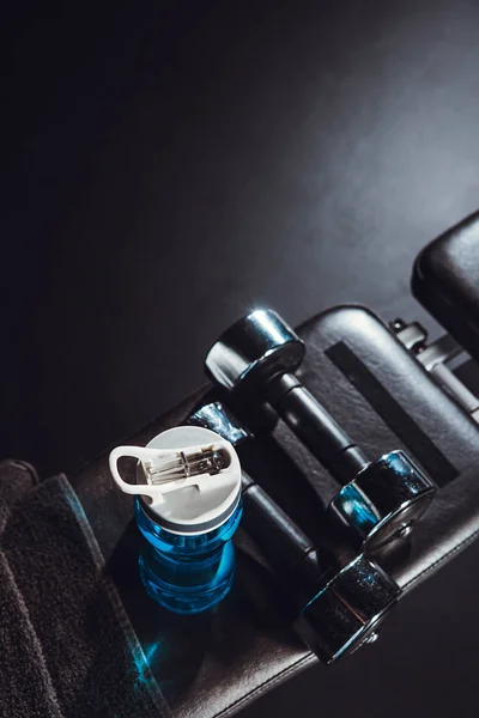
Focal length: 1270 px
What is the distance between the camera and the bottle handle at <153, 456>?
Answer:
The camera is 86.9 cm from the bottle handle at <153, 456>.
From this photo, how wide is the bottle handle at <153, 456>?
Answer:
My estimate is 3.5 cm.
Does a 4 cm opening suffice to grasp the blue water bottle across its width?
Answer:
nope
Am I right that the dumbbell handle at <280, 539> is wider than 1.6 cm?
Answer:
yep
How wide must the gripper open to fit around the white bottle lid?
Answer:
I'd estimate 7.2 cm.
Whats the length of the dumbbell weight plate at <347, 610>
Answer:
Approximately 7.9 cm.
